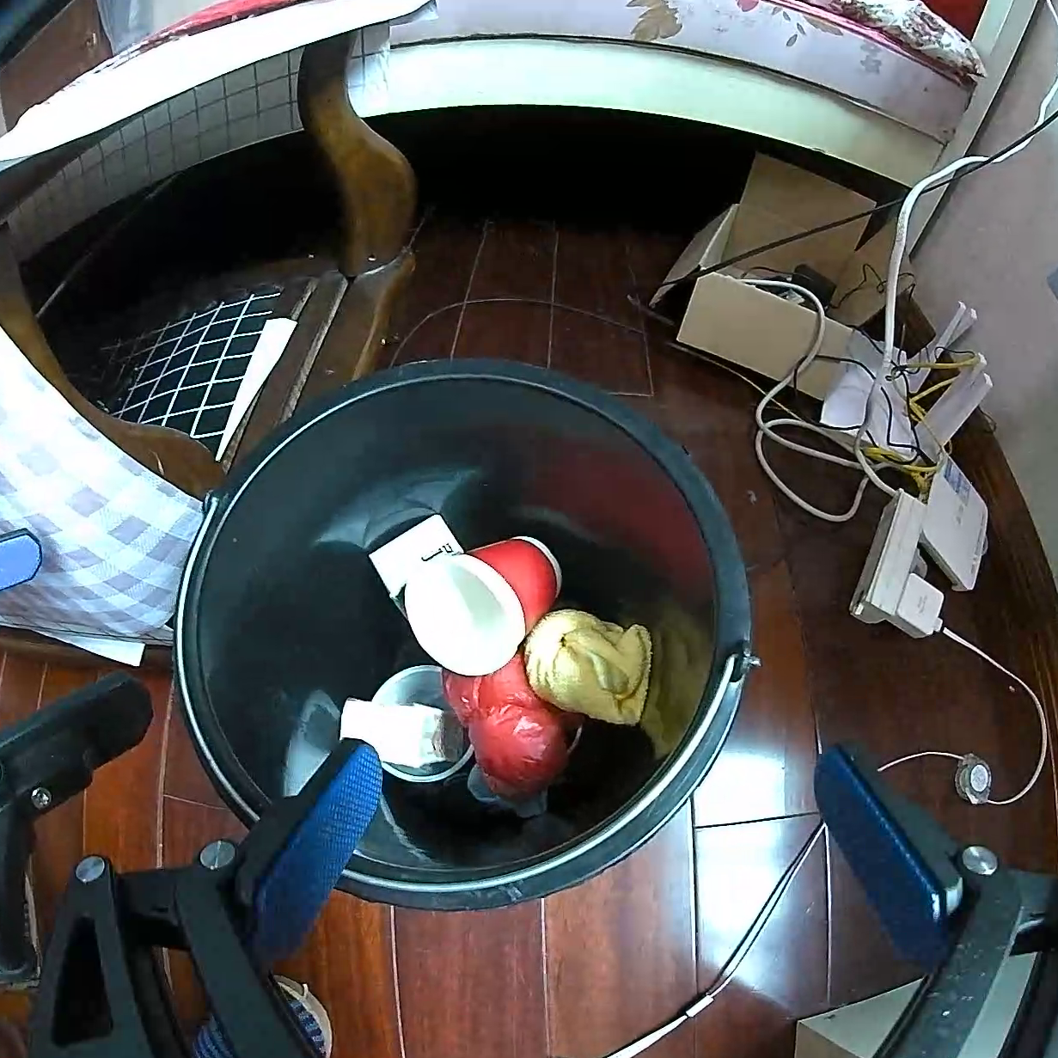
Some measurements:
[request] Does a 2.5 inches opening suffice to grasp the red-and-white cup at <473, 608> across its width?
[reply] Nope
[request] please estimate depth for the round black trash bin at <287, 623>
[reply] The camera sees the round black trash bin at <287, 623> at a depth of 10.1 inches.
